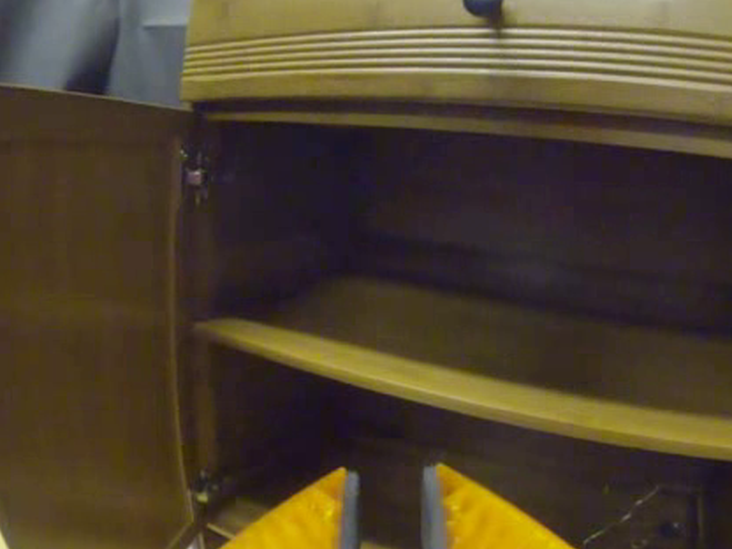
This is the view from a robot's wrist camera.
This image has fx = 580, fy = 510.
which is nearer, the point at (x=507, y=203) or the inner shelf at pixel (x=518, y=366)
the inner shelf at pixel (x=518, y=366)
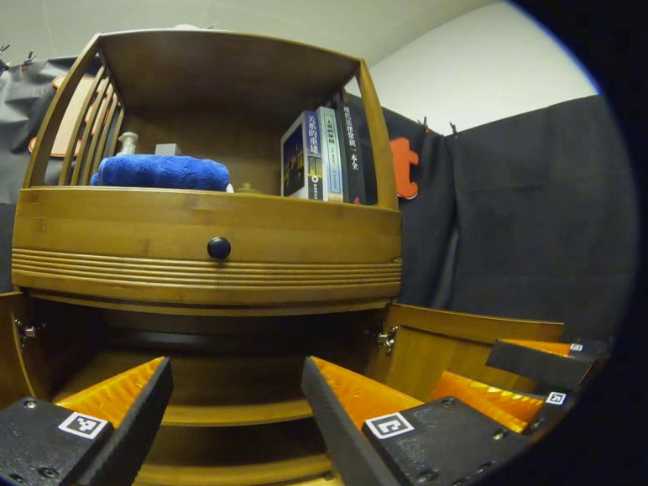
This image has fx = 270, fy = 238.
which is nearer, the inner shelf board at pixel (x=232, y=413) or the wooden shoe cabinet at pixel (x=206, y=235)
the wooden shoe cabinet
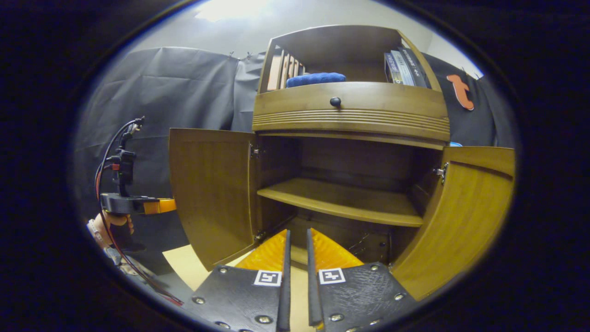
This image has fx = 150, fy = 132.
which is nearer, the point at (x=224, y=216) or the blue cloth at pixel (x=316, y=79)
the blue cloth at pixel (x=316, y=79)
